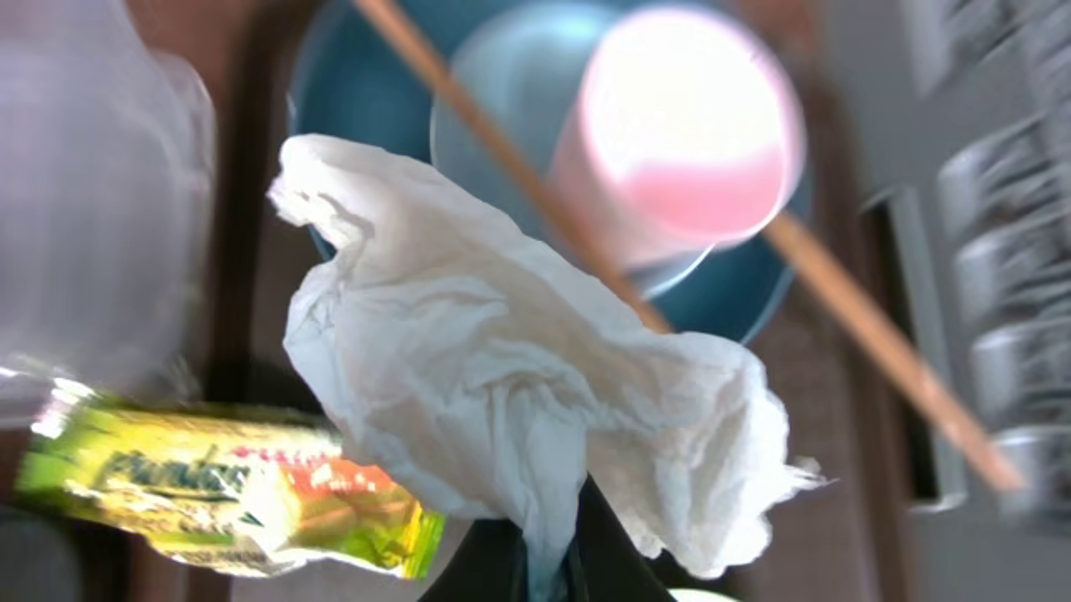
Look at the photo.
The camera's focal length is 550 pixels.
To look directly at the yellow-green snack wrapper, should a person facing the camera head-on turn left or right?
right

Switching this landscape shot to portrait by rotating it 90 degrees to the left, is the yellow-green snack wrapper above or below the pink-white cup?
below

